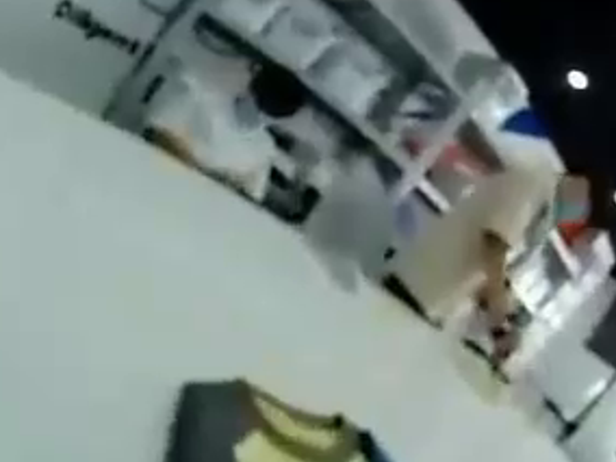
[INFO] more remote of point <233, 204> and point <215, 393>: Point <233, 204>.
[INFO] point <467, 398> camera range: 1.0 m.
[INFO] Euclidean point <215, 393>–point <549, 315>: 5.2 m.
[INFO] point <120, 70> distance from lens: 2.4 m.
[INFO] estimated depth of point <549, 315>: 4.6 m.
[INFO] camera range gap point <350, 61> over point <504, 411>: 1.1 m.
